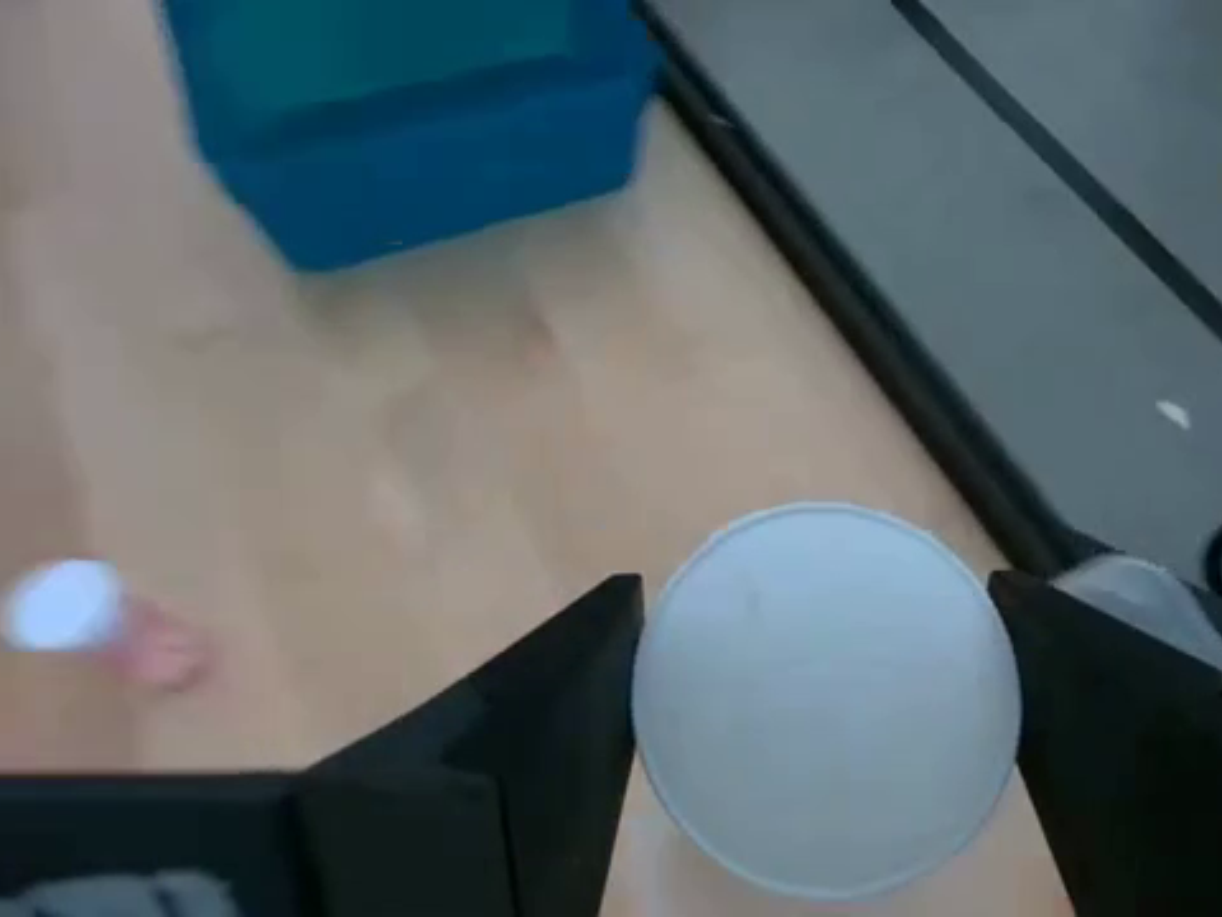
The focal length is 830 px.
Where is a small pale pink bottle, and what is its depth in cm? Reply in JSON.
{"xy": [70, 610], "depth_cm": 22.5}
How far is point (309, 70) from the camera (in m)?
0.39
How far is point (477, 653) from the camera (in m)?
0.29
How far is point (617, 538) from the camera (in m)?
0.31
